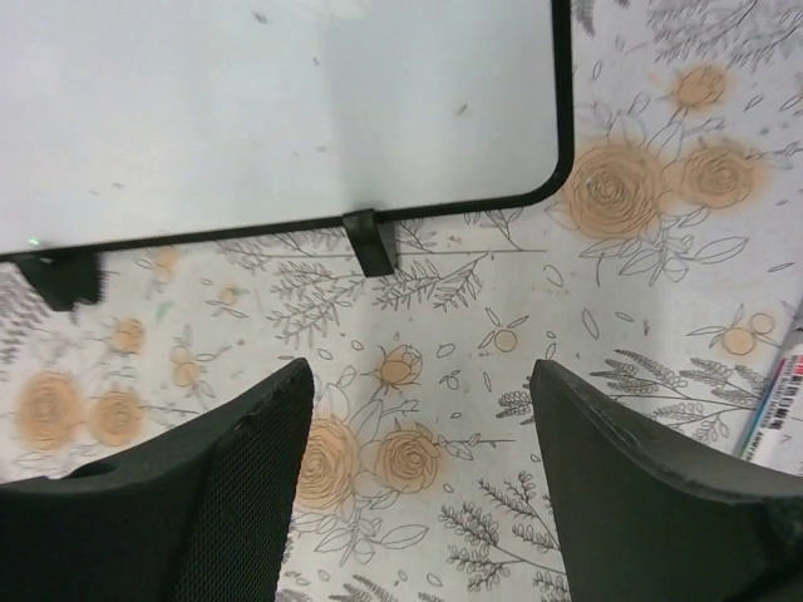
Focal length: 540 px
Would turning the camera to the right make the whiteboard located at column 123, row 119 drift toward the edge of the frame?
1. yes
2. no
=> 1. yes
If an object sitting exactly at the photo's centre swapped places with the whiteboard located at column 123, row 119, which way would the whiteboard located at column 123, row 119 move, right or left?
1. left
2. right
=> 2. right
